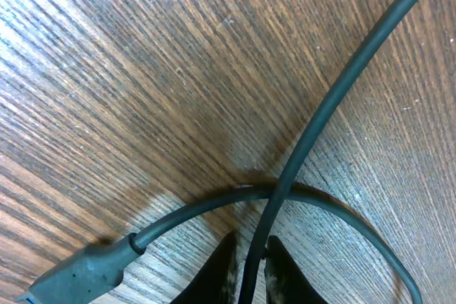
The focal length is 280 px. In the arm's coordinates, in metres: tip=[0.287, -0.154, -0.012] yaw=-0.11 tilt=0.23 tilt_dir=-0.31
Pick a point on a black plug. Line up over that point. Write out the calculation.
Black plug: at (87, 274)
Going straight down, the gripper lands at: (251, 249)
Error right in the image ≈ -0.051 m
Error up in the image ≈ 0.004 m
Image right, in the arm's axes = (cos(yaw), sin(yaw)) = (cos(-0.11), sin(-0.11)) = (0.994, -0.110)
Image up, in the arm's axes = (-sin(yaw), cos(yaw)) = (0.110, 0.994)
Move = error right × image right + error up × image up = -0.051 × (0.994, -0.110) + 0.004 × (0.110, 0.994) = (-0.050, 0.010) m
Target = tip + move = (0.287, -0.154) + (-0.050, 0.010) = (0.237, -0.144) m
Length of the move = √((-0.050)² + 0.010²) = 0.051 m
Already lined up (within 0.02 m)? 0.051 ≥ 0.02, so no
